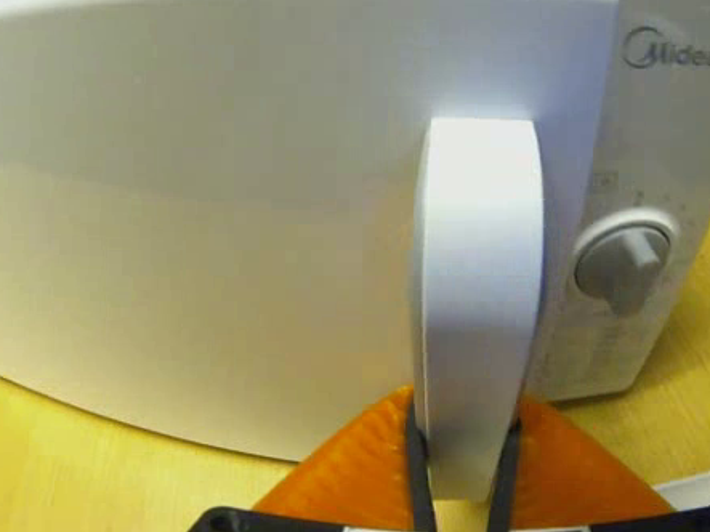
Pixel [185, 435] to the microwave oven located at [273, 177], how far (metres)? No need to be exact. Digits only.
0.18

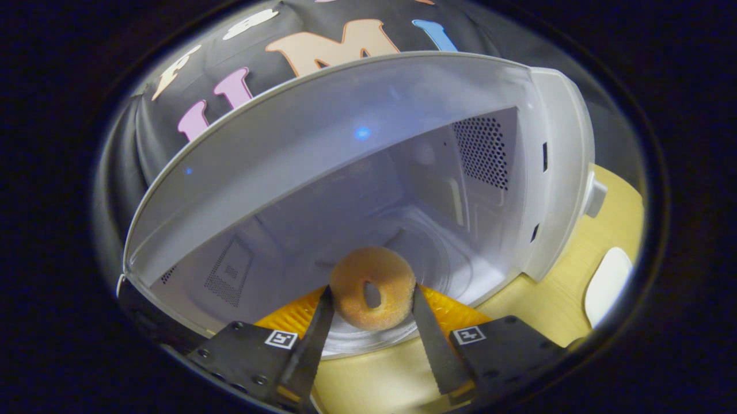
Pixel [422, 269] to pixel [318, 278], how far (metres)? No need to be exact. Digits only.
0.14

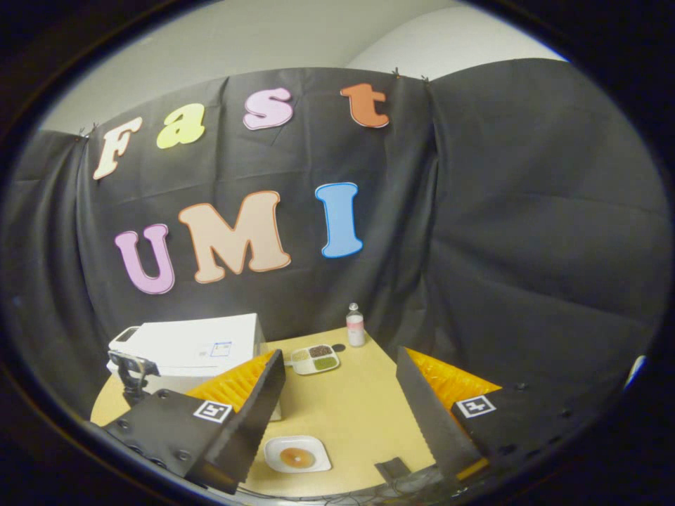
The divided dish located at [313, 359] to pixel [495, 188], how far (metres)? No need to be exact. Digits only.
0.90

